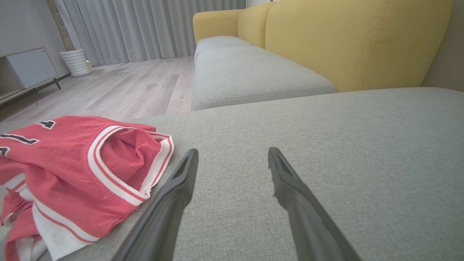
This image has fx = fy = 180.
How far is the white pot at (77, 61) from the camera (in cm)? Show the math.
Physical size ≈ 27.5 cm
Edges: (67, 65), (85, 59)
Size in the image = √((85 - 67)² + (65 - 59)²) = 19 px
Depth = focal length × physical size / size in the image = 180 × 27.5 / 19 = 260.5 cm
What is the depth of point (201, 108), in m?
0.641
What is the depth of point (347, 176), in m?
0.233
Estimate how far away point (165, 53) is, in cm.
343.2
